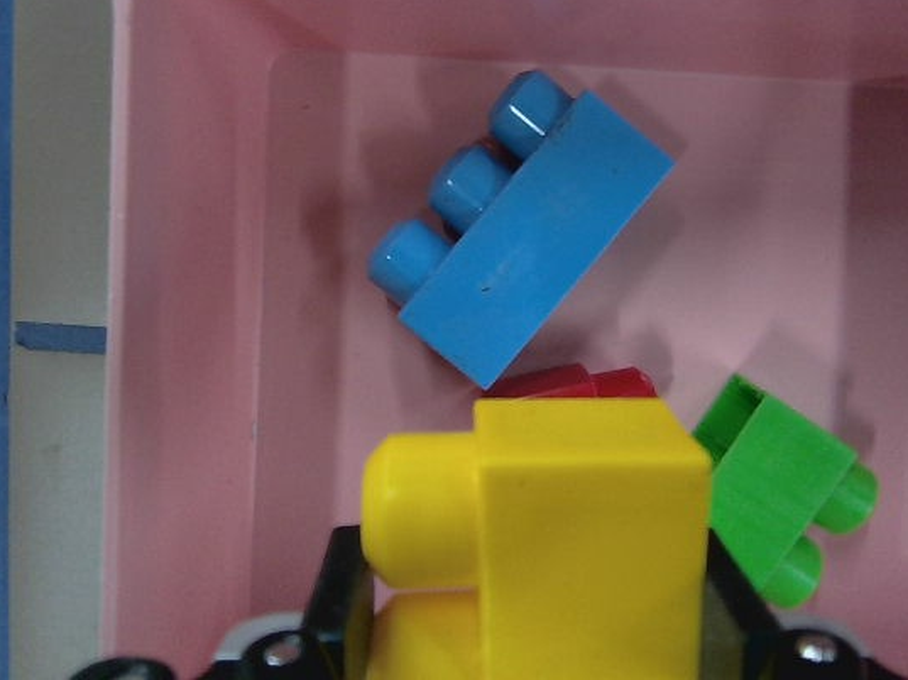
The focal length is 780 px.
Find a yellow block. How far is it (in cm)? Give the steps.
Pixel: (570, 528)
Endpoints: (361, 531), (705, 531)
Apparent span = 705 - 361 = 344 px
True span ≈ 5.6 cm
Distance = focal length × true span / apparent span = 780 × 5.6 / 344 = 12.7 cm
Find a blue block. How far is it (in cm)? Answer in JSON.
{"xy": [538, 251], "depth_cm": 25.0}
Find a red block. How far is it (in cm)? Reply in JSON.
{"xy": [580, 383], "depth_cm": 25.9}
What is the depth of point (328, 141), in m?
0.281
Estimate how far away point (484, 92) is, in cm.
28.1
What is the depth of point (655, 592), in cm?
12.5
